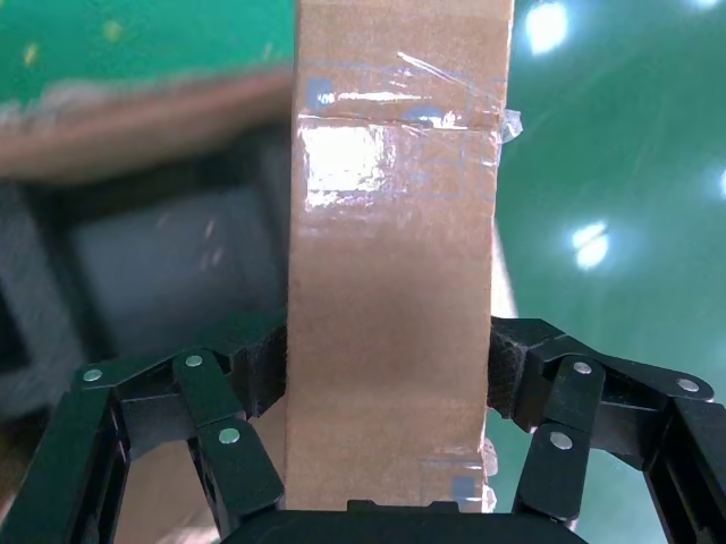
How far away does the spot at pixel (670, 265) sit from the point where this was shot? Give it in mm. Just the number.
596
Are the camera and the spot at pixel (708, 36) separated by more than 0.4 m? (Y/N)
Y.
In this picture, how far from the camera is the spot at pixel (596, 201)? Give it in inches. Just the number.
22
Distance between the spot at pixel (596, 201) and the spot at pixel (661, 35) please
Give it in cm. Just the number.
21
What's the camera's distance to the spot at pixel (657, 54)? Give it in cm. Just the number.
58
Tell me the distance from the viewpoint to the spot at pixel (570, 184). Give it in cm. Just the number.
56
